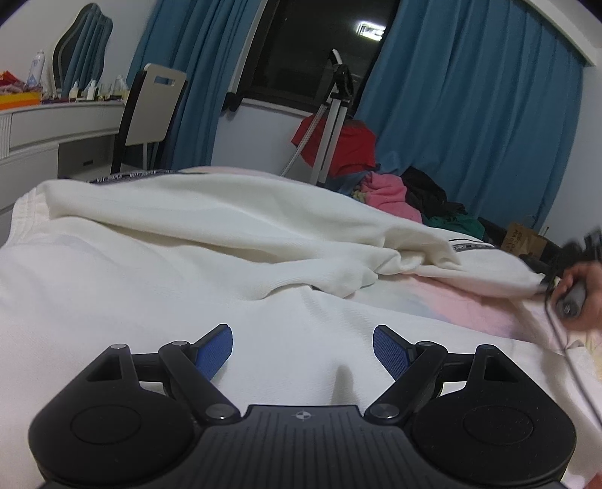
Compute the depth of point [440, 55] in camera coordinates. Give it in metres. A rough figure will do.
1.19
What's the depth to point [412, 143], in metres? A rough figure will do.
1.48
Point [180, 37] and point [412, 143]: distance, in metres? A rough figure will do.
1.62
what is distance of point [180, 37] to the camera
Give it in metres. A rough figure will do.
1.21
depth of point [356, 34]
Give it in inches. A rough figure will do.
52
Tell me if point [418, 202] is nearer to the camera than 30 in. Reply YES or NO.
NO
